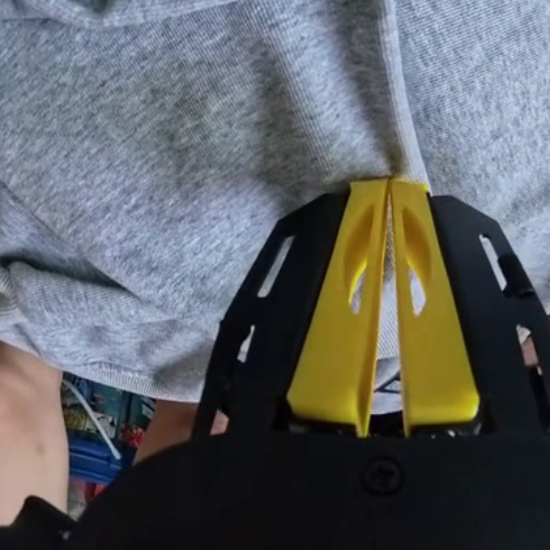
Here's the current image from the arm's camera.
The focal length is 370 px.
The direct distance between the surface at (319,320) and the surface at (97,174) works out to 13.6 cm.
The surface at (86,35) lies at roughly 12.9 cm from the camera.
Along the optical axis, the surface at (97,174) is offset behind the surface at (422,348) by 9.3 cm.
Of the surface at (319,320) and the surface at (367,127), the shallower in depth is the surface at (319,320).
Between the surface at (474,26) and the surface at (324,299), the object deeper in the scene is the surface at (474,26).
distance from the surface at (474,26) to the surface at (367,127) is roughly 6.7 cm
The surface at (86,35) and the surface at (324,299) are 14.6 cm apart.
